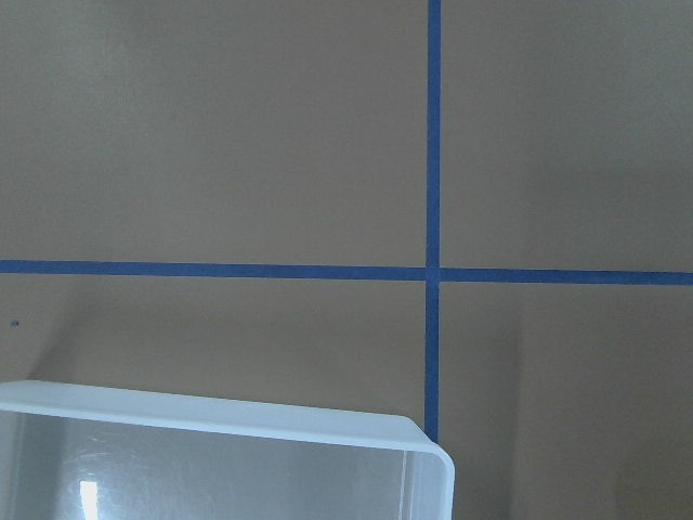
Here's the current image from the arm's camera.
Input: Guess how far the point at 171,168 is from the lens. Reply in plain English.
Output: 15.5 in.
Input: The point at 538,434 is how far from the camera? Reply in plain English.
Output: Close to 14.5 in.
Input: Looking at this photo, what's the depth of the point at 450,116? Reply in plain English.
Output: Roughly 15.2 in from the viewpoint.
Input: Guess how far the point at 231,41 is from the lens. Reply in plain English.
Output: Somewhere near 15.7 in.
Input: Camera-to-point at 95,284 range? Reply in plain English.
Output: About 15.4 in from the camera.
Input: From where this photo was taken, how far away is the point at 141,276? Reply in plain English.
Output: Close to 15.3 in.
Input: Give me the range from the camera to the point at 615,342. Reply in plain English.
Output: The camera is 14.6 in from the point at 615,342.
